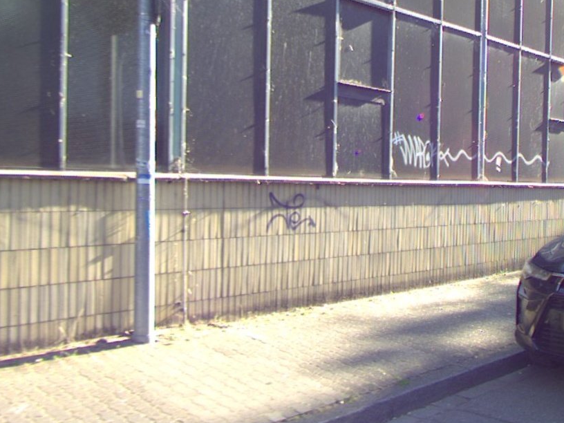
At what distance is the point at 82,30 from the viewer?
5.16 metres

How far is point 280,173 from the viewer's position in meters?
6.69

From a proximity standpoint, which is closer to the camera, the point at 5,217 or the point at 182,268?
the point at 5,217

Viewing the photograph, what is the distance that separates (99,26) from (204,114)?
3.84ft

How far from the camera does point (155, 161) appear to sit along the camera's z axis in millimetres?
5263

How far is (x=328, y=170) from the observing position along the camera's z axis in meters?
7.23

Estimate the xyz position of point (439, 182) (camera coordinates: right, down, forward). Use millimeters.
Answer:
(1929, -350, 8417)

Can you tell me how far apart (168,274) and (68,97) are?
160cm

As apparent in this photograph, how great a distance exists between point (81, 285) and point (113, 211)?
590 mm

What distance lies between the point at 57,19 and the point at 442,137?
5190 millimetres

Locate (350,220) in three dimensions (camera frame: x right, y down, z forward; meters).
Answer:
(0.73, 0.08, 7.30)

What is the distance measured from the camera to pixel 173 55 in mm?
5758

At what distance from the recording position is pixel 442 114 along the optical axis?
338 inches

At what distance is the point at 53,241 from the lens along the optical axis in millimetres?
5012

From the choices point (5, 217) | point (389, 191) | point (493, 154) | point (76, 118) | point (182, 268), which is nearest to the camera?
point (5, 217)

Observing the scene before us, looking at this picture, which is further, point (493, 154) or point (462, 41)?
point (493, 154)

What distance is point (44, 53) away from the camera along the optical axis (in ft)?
16.3

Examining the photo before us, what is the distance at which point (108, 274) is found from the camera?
536 cm

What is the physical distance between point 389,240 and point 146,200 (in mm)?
3391

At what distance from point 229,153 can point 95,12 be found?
5.58 ft

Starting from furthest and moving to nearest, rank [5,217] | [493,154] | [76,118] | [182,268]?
[493,154] > [182,268] > [76,118] > [5,217]

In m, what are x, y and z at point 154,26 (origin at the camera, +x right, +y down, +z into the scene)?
(-1.06, -1.47, 5.63)

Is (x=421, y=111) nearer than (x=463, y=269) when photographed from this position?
Yes
